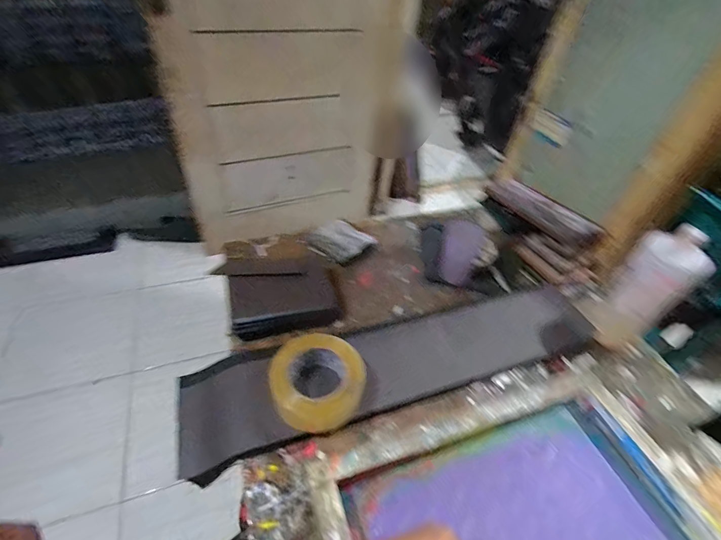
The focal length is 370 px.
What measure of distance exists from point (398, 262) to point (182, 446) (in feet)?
1.592

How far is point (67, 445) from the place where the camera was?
3.209 ft

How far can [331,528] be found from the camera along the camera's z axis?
410 millimetres

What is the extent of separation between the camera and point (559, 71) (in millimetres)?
743

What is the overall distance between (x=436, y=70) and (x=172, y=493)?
105.32 inches

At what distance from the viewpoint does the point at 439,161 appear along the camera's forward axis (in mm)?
2636

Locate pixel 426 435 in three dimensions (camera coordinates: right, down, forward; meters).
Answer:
(0.086, 0.216, 0.481)

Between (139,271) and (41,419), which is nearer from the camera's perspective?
(41,419)

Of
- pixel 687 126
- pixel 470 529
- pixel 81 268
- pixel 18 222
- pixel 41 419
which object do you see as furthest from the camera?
pixel 81 268

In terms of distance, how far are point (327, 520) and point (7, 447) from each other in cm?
101.8

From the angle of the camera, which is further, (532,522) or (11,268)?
(11,268)

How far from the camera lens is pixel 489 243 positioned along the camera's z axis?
2.618 feet

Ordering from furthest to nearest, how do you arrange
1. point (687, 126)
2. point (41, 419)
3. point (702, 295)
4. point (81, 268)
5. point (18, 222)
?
point (81, 268) > point (18, 222) > point (41, 419) > point (702, 295) > point (687, 126)

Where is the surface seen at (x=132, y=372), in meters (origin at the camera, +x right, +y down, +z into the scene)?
(-0.695, 0.312, 1.125)

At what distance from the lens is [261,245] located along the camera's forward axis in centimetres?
77.9

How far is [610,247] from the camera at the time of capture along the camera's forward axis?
2.269ft

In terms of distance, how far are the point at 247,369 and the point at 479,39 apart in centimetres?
241.5

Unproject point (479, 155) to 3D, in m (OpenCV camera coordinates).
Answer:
(0.824, -0.789, 2.549)

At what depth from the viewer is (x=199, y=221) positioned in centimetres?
146.9

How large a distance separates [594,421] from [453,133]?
7.779ft

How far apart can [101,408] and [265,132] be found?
0.989 m

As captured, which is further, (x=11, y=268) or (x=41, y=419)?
(x=11, y=268)

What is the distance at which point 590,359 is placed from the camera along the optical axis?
2.087 feet
